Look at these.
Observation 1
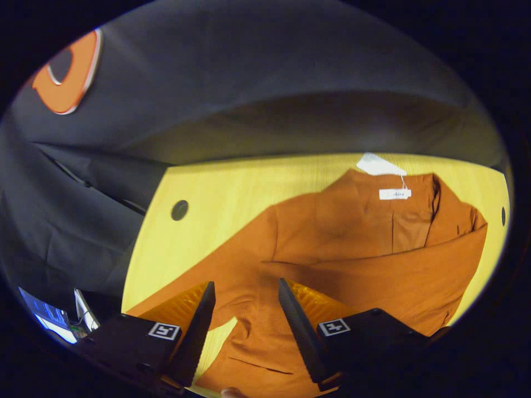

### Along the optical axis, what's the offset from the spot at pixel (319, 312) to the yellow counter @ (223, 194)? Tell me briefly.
Depth difference is 26.6 cm.

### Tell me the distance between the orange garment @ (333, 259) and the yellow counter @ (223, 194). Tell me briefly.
approx 24.7 cm

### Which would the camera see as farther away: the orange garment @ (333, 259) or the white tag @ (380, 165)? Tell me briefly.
The white tag is the farther one.

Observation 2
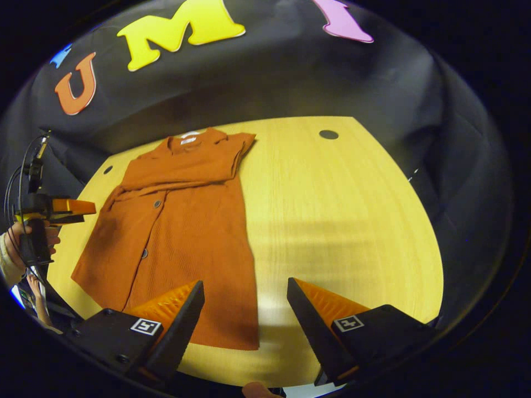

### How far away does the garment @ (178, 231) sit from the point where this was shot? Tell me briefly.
27.0 cm, roughly.

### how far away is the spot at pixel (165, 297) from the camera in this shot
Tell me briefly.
The depth is 9.4 cm.

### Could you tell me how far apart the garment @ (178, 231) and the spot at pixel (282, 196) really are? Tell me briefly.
The distance is about 19.4 cm.

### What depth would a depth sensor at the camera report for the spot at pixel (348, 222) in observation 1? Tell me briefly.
I'd say 22.8 cm.

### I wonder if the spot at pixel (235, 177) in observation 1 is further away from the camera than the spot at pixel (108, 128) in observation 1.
yes

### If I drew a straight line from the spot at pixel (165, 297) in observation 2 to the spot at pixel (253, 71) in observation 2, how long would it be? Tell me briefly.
Best guess: 55.7 cm.

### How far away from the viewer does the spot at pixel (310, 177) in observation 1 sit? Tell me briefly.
It's roughly 30.3 cm from the lens.

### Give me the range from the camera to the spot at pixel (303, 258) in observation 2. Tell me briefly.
I'd estimate 23.3 cm.

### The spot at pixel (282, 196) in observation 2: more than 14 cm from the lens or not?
yes

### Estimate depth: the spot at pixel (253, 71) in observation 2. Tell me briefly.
Estimated at 36.9 cm.

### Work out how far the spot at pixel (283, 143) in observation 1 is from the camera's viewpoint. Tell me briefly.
The depth is 28.6 cm.

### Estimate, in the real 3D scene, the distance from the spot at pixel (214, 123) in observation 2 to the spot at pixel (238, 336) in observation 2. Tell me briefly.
64.6 cm

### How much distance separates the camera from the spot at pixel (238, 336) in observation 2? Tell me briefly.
15.4 cm from the camera.

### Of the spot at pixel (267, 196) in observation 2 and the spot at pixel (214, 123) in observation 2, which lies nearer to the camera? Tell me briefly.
The spot at pixel (267, 196) in observation 2, I think.

